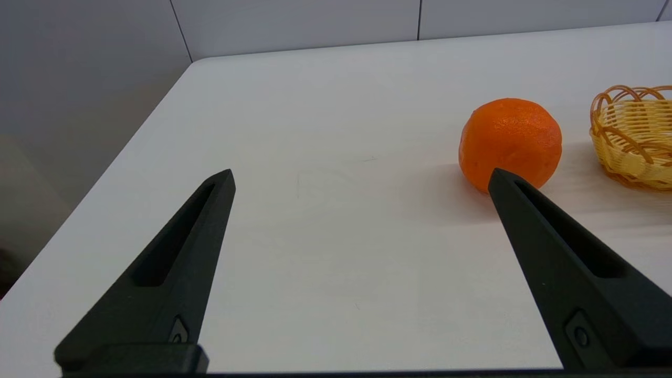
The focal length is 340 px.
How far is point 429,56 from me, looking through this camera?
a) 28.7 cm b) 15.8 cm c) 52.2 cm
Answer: c
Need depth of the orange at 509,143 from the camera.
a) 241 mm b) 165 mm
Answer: a
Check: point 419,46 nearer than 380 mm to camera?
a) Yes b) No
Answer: b
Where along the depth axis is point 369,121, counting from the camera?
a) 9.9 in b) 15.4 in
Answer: b
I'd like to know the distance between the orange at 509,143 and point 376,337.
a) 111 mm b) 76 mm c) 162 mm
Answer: c
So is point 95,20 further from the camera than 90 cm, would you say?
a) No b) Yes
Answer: a
